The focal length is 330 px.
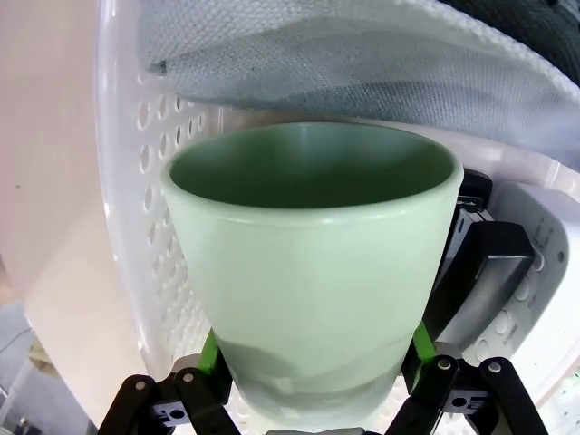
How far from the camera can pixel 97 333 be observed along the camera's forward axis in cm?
22.3

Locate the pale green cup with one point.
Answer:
[313,273]

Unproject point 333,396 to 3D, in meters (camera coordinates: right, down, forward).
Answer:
(0.014, 0.058, 0.098)

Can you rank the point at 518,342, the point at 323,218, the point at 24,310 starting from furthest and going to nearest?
the point at 24,310
the point at 518,342
the point at 323,218

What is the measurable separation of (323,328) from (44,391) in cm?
279.7

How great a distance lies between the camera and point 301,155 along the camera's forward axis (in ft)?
0.45

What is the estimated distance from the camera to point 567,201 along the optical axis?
12.4 centimetres

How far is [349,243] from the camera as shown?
2.57 inches

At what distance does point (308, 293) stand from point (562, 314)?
125 mm

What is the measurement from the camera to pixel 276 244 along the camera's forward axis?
66mm

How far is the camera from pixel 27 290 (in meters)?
0.20

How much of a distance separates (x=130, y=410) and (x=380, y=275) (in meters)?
0.08

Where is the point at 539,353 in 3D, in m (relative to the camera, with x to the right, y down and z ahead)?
(0.123, 0.065, 0.119)

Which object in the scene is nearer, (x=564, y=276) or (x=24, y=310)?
(x=564, y=276)

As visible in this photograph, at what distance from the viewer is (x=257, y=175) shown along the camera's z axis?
0.439 ft

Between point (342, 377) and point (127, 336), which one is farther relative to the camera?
point (127, 336)

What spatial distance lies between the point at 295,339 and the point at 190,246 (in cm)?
3.6

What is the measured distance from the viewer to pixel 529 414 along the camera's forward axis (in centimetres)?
6.1
